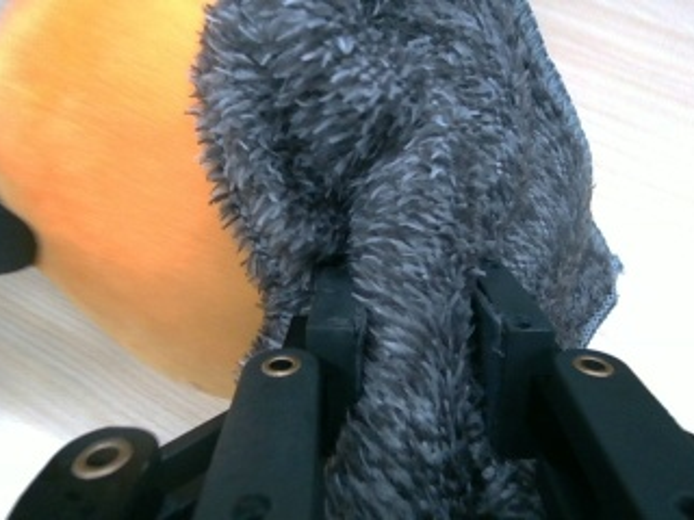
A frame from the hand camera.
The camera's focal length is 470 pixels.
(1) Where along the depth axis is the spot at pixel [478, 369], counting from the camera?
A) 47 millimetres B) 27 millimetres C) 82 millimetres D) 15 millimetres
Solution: C
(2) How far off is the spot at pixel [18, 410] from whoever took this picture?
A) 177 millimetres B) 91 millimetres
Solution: A
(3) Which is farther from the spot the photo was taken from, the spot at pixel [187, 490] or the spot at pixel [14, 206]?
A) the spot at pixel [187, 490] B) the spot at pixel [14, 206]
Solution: B
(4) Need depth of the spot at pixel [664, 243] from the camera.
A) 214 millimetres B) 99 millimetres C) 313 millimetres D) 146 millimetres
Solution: A
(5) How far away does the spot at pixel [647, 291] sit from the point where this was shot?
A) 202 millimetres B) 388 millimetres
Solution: A
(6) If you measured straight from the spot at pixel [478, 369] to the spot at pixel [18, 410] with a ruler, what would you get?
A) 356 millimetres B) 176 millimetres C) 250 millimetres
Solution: B
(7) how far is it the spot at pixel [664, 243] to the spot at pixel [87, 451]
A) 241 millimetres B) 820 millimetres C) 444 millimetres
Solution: A
